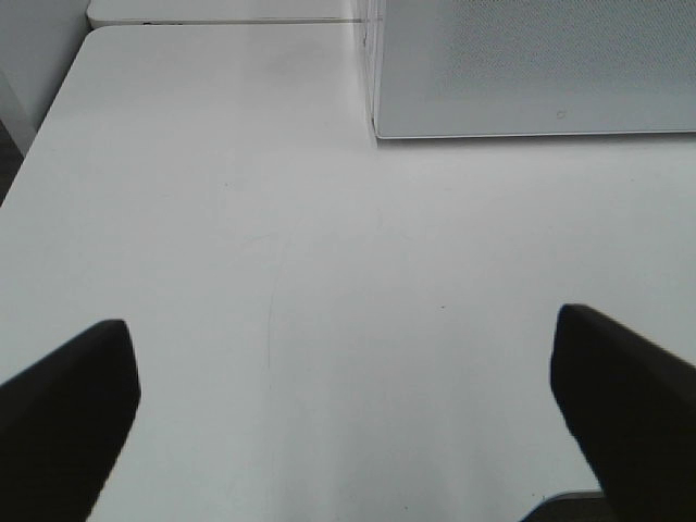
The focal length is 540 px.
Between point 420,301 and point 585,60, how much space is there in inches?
10.26

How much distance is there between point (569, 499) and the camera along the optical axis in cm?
33.3

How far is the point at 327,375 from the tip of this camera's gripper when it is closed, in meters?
0.271

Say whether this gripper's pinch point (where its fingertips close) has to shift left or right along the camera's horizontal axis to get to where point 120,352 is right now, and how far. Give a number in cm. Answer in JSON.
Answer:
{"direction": "left", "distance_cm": 4.7}

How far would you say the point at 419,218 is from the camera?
0.481 metres

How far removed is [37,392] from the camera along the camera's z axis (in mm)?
87

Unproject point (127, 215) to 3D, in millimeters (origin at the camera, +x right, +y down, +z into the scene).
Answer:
(-195, -19, 482)

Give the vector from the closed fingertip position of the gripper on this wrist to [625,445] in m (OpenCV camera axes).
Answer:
(0.050, 0.006, -0.024)

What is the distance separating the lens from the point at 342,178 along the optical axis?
514 millimetres

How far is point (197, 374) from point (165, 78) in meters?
0.378

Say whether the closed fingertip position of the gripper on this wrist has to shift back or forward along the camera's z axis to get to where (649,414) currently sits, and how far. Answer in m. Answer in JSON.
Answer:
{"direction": "back", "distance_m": 0.031}

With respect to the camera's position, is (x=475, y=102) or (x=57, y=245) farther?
(x=475, y=102)

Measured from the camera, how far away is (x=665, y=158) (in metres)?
0.531

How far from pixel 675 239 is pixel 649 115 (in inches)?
5.29

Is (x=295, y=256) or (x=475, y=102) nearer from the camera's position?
(x=295, y=256)

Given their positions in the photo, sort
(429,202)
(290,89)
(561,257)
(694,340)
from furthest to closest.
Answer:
(290,89) > (429,202) > (561,257) > (694,340)

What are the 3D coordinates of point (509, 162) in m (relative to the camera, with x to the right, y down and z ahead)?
(0.160, -0.073, 0.528)

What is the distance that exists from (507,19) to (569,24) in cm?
5.4

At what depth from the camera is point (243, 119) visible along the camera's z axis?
0.572 m

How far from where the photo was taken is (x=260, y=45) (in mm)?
665

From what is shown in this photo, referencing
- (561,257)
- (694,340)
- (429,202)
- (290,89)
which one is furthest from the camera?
(290,89)

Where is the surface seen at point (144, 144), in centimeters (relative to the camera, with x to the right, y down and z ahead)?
(-20.3, -9.4, 54.4)

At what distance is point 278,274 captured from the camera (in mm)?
440

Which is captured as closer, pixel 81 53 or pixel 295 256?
pixel 295 256

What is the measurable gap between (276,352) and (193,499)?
107mm

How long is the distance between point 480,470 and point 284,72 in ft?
1.546

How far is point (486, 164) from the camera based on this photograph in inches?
20.69
